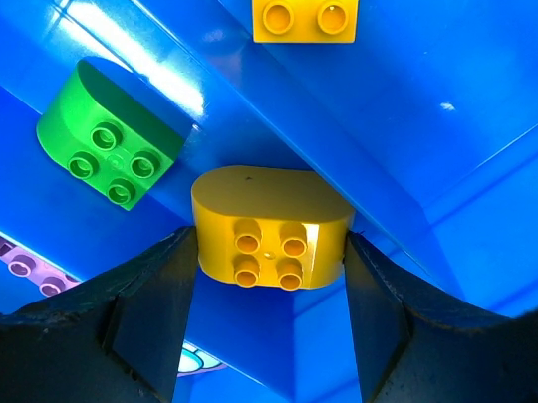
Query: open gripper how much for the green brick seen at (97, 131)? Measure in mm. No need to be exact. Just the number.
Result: 46
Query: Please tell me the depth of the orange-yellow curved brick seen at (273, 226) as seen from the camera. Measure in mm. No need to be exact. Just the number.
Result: 132
